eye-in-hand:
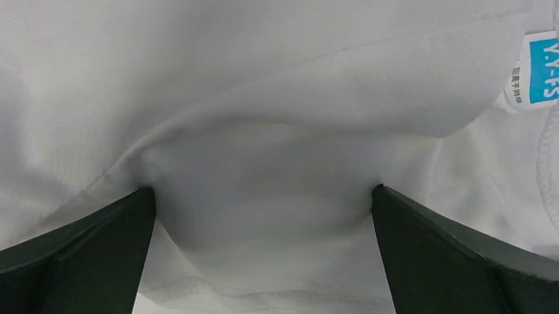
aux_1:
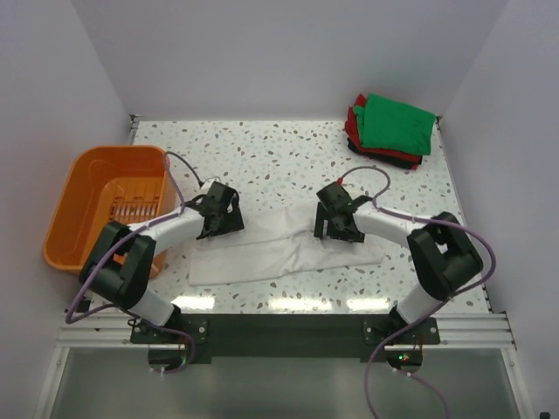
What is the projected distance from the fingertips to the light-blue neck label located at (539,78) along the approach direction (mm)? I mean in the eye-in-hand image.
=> ~19 mm
